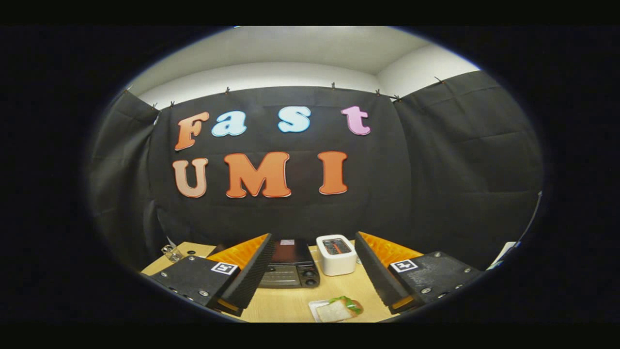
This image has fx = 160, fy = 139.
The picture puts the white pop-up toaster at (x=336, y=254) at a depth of 50.8 cm.
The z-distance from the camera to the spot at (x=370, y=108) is 94.5 cm.
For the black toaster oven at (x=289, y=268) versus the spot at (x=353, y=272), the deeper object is the spot at (x=353, y=272).
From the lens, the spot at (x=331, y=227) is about 89.6 cm away.
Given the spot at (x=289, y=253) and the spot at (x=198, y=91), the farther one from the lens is the spot at (x=198, y=91).
